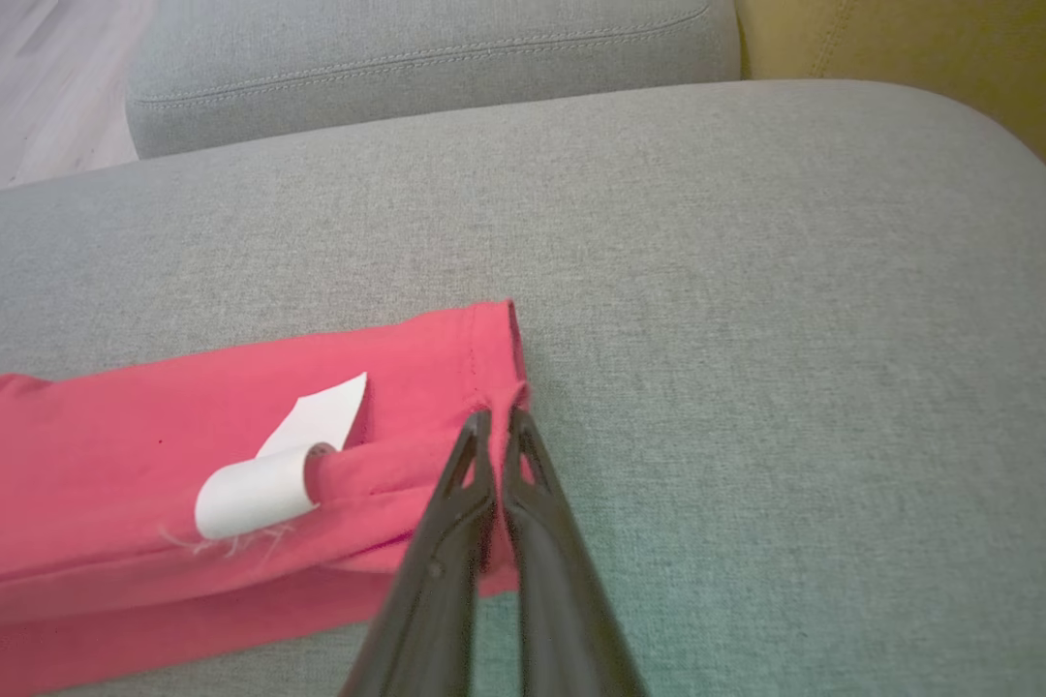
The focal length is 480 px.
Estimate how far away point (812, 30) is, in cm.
33.5
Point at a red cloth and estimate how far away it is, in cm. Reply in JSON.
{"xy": [33, 448], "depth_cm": 17.6}
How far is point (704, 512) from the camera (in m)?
0.158
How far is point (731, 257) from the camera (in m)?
0.202
